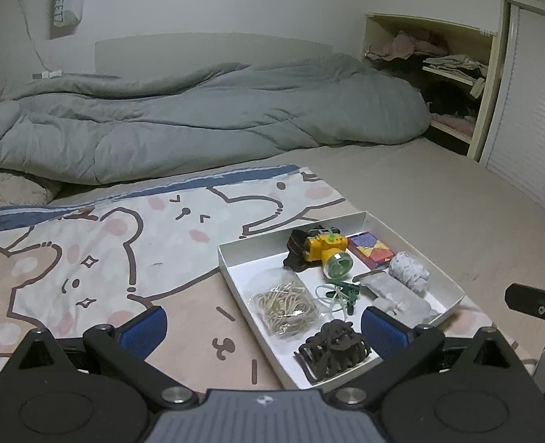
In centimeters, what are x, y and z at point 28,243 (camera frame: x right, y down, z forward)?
(-50.3, 3.7, 45.5)

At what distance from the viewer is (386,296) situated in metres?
0.415

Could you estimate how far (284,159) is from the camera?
2.981ft

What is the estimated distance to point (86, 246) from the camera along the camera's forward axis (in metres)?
0.483

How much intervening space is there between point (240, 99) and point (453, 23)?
3.483 ft

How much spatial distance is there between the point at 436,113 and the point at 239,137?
3.538ft

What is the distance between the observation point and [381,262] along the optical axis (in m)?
0.490

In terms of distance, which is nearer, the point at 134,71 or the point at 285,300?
the point at 285,300

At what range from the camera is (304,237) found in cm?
48.8

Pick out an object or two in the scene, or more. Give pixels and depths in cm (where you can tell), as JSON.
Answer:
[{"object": "rolled white cloth", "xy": [409, 272], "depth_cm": 44.7}, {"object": "yellow headlamp", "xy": [324, 246], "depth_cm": 47.6}, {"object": "shallow white tray", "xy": [233, 267]}, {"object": "grey pouch", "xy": [399, 295], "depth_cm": 41.5}, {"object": "cartoon bear blanket", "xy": [86, 251], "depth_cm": 47.4}, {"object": "grey duvet", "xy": [185, 121], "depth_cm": 80.5}]

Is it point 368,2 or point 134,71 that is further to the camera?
point 368,2

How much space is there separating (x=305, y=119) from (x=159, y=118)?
0.468 m

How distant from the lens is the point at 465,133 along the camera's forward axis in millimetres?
1128

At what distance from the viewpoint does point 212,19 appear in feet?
3.511

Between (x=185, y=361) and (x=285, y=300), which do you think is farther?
(x=285, y=300)

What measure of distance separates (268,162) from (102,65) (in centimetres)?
83.6

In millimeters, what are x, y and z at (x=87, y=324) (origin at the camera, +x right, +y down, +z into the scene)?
(-267, 145, 348)

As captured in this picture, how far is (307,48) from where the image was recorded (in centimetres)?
132.3
